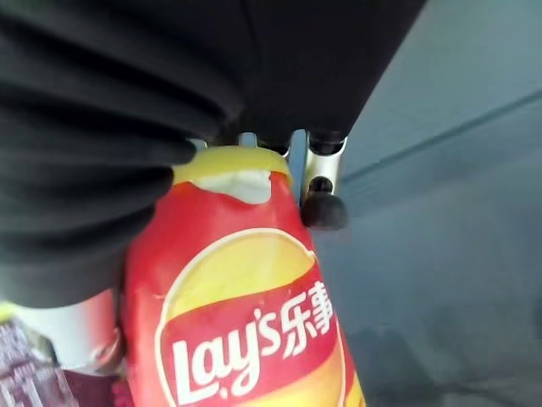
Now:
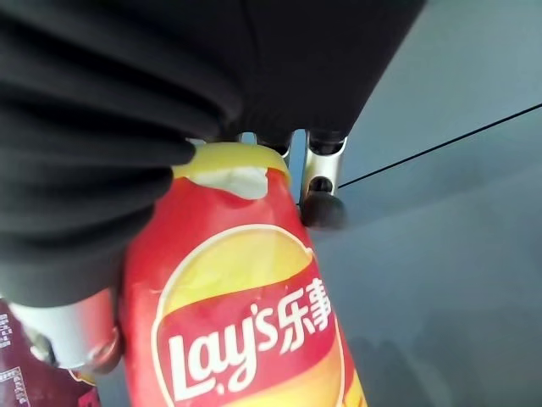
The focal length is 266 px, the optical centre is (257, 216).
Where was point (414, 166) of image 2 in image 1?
[413, 160]
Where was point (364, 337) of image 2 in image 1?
[368, 327]
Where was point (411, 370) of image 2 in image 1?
[414, 358]
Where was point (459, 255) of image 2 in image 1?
[459, 246]
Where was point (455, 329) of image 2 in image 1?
[456, 317]
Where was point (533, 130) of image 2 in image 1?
[531, 119]
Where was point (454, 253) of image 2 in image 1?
[454, 244]
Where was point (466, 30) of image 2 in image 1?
[463, 18]
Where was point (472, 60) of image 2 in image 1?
[470, 50]
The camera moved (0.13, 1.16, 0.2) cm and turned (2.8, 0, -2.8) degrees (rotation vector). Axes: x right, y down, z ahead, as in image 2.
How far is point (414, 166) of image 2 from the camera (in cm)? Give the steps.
Same point in image 1: (413, 160)
Lens distortion: small
Corrected for the turn = (413, 160) rotated by (-2.8, 0, 2.8) degrees = (414, 181)
Parallax in y = 181 - 166 = 15 px
Pixels from centre = 181 - 216 = -35 px
Depth = (focal length · move down - pixels from centre · move ahead) / parallax = (266 · 1.16 - (-35) · 0.2) / 15 = (308.56 - (-7)) / 15 = 315.56 / 15 = 21.0 cm
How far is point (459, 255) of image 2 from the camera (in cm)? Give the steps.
Same point in image 1: (459, 246)
Lens distortion: small
Corrected for the turn = (459, 246) rotated by (-2.8, 0, 2.8) degrees = (459, 269)
Parallax in y = 269 - 255 = 14 px
Pixels from centre = 269 - 216 = 53 px
Depth = (focal length · move down - pixels from centre · move ahead) / parallax = (266 · 1.16 - 53 · 0.2) / 14 = (308.56 - 10.6) / 14 = 297.96 / 14 = 21.3 cm
